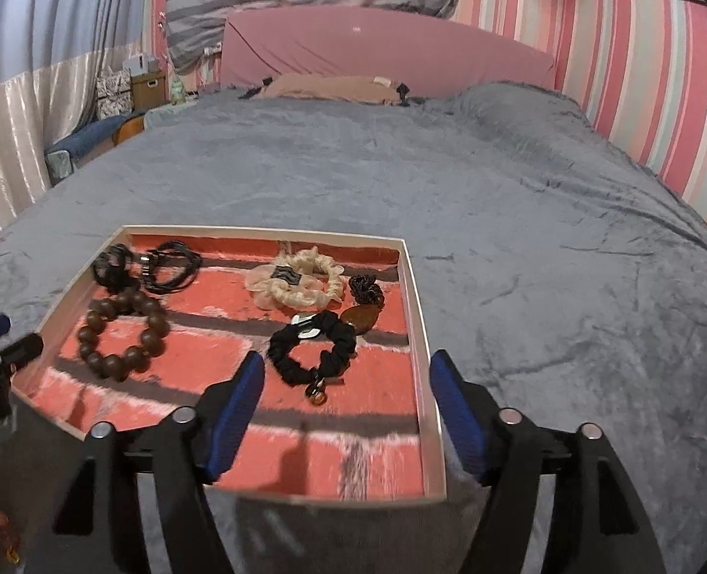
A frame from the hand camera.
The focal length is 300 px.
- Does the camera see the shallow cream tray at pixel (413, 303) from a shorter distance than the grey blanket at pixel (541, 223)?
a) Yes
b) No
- a) Yes
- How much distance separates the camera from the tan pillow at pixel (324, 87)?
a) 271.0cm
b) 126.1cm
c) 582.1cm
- b) 126.1cm
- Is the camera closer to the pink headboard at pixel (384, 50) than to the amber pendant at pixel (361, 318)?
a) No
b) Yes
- a) No
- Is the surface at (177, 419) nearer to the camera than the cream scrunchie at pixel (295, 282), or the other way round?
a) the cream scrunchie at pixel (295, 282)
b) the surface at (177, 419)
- b) the surface at (177, 419)
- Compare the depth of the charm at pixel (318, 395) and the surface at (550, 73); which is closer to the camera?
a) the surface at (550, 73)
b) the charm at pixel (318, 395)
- b) the charm at pixel (318, 395)
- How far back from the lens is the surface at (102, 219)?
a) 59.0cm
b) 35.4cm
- b) 35.4cm
